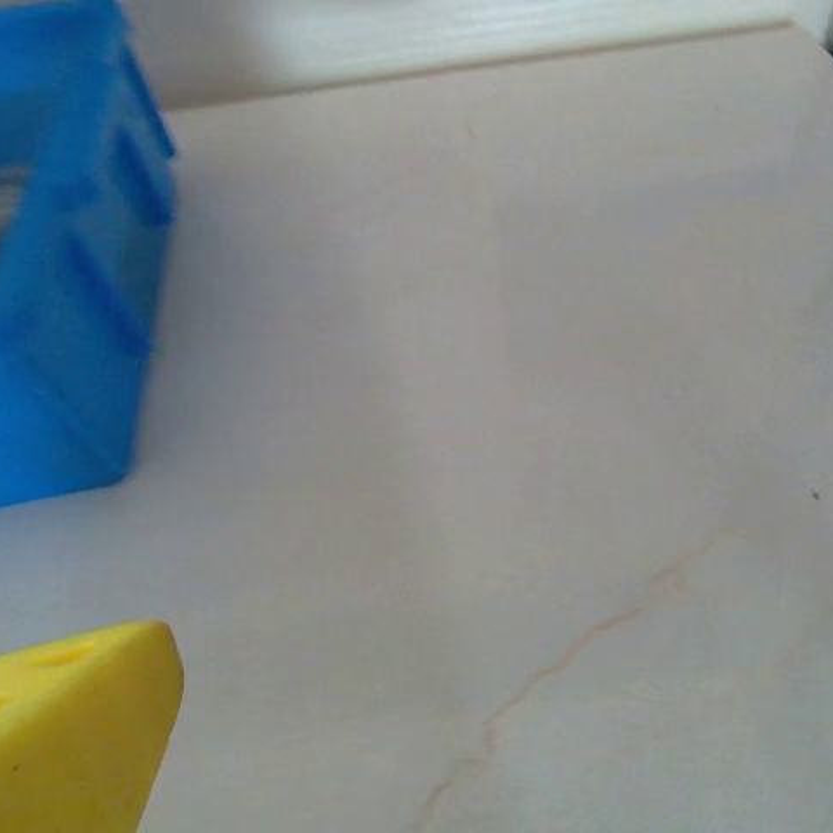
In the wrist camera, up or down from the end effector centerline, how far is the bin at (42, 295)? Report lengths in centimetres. up by 1.1
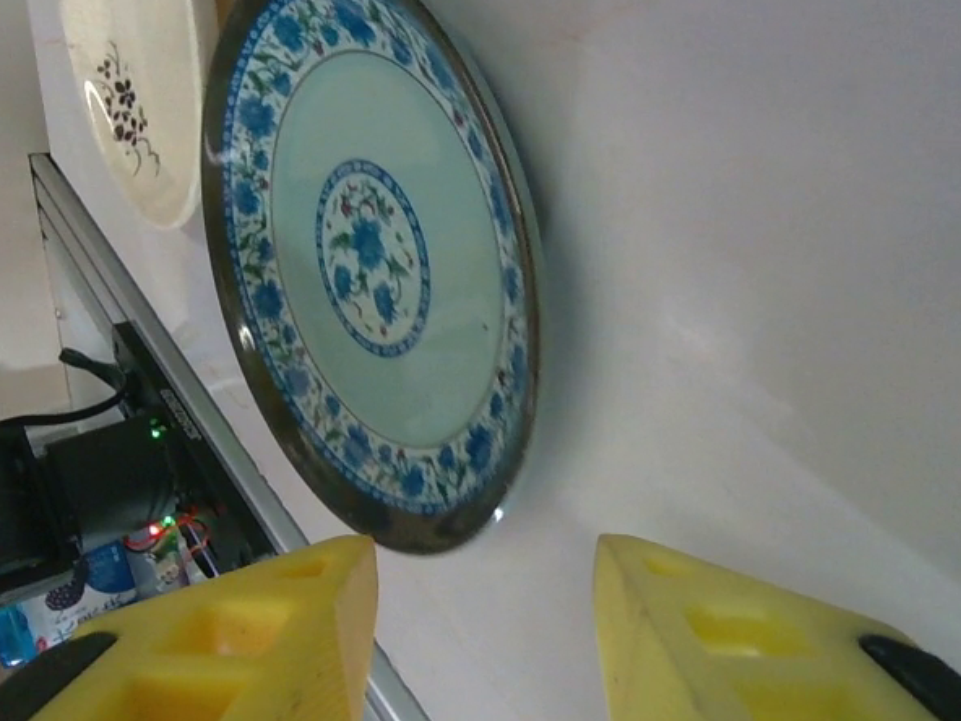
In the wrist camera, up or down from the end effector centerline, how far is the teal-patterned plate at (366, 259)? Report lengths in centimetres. up by 1.4
